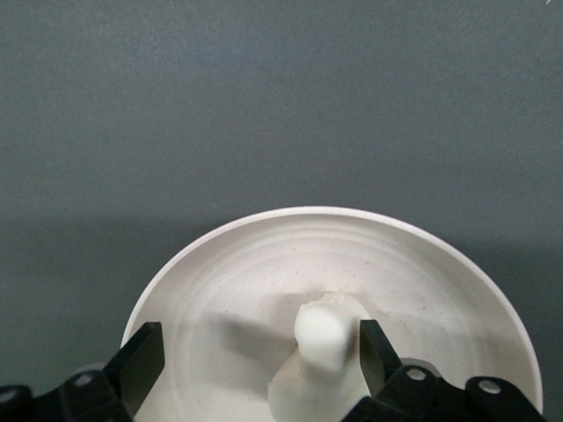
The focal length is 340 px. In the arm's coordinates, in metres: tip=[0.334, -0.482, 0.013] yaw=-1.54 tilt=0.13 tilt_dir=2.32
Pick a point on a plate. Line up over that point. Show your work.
Plate: pixel (225, 299)
Where the gripper would land: (267, 326)
Offset right in the picture ≈ -0.023 m
Offset up in the picture ≈ 0.016 m
Picture right, in the arm's axes = (cos(yaw), sin(yaw)) = (cos(-1.54), sin(-1.54)) = (0.031, -1.000)
Picture up, in the arm's axes = (-sin(yaw), cos(yaw)) = (1.000, 0.031)
Move = offset right × picture right + offset up × picture up = -0.023 × (0.031, -1.000) + 0.016 × (1.000, 0.031) = (0.015, 0.023) m
Goal = tip + move = (0.334, -0.482) + (0.015, 0.023) = (0.349, -0.459) m
Distance to move = √(0.015² + 0.023²) = 0.027 m
Lined up already (within 0.02 m)? 0.027 ≥ 0.02, so no
